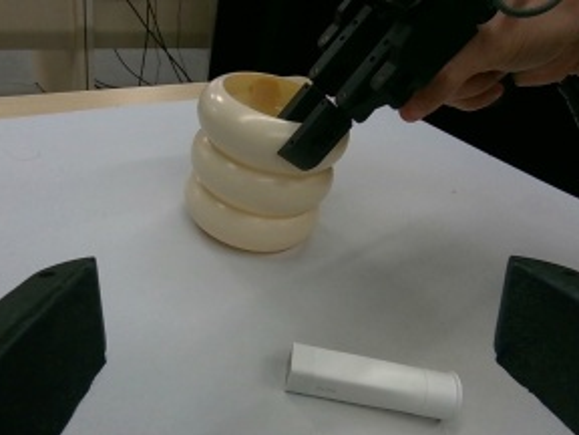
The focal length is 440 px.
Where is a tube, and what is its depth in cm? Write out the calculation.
Position in the image: (374, 381)
Edge pixels: (288, 366), (462, 400)
Span in the image = √((462 - 288)² + (400 - 366)²) = 177 px
True span ≈ 9.1 cm
Distance from the camera = focal length × true span / span in the image = 440 × 9.1 / 177 = 22.6 cm
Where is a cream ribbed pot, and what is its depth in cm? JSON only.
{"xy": [260, 172], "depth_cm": 28.0}
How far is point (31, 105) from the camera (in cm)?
47.6
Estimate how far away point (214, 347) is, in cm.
24.7
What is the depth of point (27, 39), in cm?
151.7
